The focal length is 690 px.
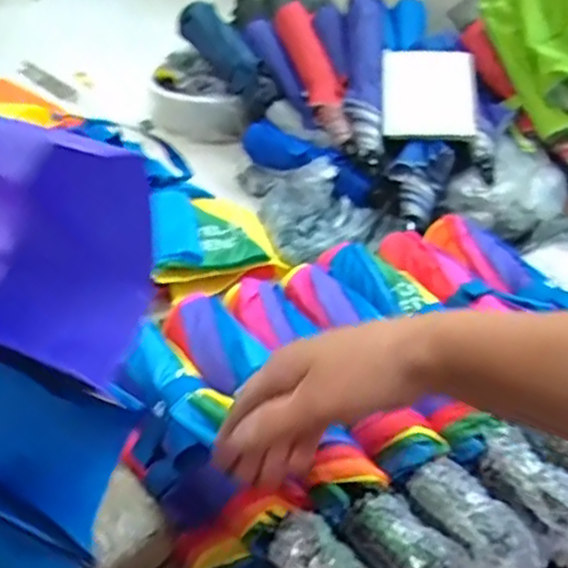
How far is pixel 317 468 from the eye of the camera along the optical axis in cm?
46.5

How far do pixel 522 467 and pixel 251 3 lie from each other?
97.7cm

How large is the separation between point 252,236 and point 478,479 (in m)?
0.429

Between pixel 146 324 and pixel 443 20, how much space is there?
922 mm

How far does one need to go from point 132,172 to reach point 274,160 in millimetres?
631

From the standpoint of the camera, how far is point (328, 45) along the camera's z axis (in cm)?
100.6

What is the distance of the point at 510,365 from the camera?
1.252 feet

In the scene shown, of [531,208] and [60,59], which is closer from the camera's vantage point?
[531,208]

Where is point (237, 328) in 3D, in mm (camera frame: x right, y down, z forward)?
(-40, 37, 581)

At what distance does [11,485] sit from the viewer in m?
0.420

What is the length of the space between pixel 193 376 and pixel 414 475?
18.0 cm

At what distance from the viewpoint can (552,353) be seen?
376 millimetres

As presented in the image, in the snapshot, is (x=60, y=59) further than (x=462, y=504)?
Yes

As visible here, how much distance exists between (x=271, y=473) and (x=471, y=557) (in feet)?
0.439

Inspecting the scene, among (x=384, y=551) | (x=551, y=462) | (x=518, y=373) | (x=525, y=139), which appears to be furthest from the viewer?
(x=525, y=139)

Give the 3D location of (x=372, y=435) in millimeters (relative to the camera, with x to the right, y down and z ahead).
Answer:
(62, 107, 491)

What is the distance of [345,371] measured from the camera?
0.386 metres

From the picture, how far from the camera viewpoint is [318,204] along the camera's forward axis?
2.827 feet

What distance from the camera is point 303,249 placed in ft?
2.673

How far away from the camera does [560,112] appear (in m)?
0.886

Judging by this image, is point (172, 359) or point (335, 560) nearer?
point (335, 560)

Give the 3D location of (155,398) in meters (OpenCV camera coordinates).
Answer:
(-0.097, 0.087, 0.517)

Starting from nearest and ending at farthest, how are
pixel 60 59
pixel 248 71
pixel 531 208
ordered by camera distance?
1. pixel 531 208
2. pixel 248 71
3. pixel 60 59
